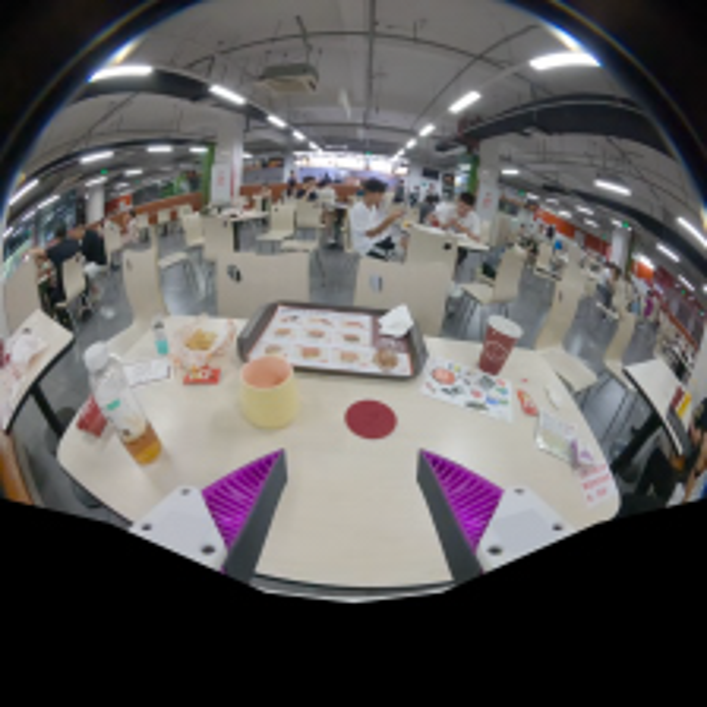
If I'm looking through this camera, how far away is the small round dark-red coaster? In inches, please. Leave out the unit. 18.7
Where in the image do you see a broad cream-coloured round-edged table, and how far from the camera (in inches)? (332, 506), 13.0 in
Can you tell how far the reddish-brown cylindrical cup is from the camera? In inches, please. Leave out the unit. 22.0
